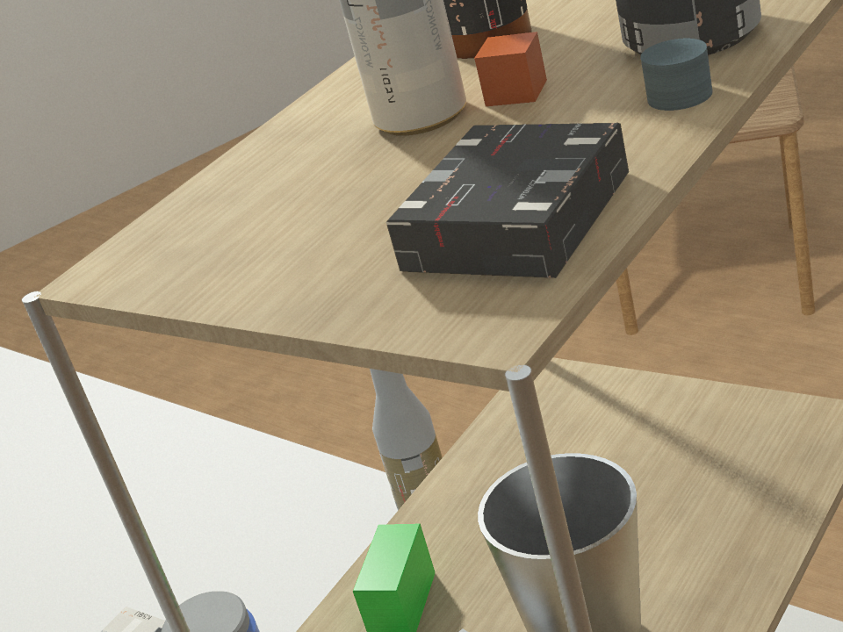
**Which is at less depth: the cup at (588, 520) or the point at (398, 476)?**
the cup at (588, 520)

**For this image, determine the depth of the point at (371, 446). Give it in centimeters.**
about 288.0cm

**Relative to the camera, is the point at (25, 549) nearer than the point at (524, 220)? True or false?**
false

